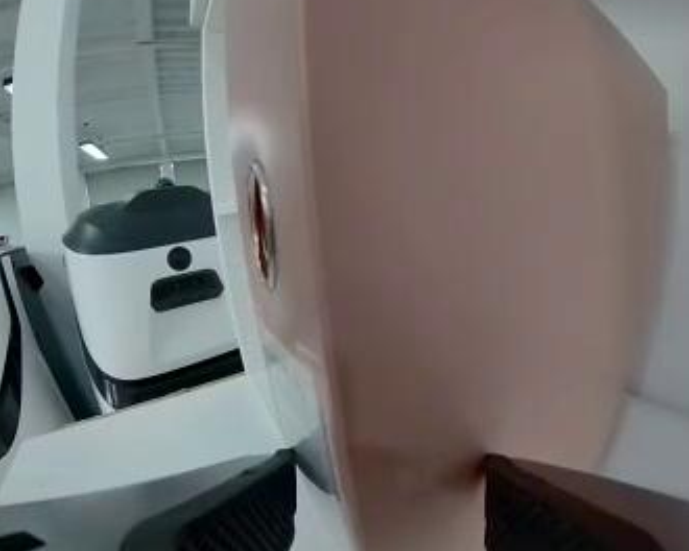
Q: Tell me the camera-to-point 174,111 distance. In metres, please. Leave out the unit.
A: 3.796
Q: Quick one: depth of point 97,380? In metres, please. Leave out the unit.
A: 0.676
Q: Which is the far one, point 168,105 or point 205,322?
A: point 168,105
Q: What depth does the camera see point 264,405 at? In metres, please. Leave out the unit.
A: 0.400
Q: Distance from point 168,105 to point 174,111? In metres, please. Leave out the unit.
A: 0.193
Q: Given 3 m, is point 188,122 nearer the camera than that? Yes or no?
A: No.
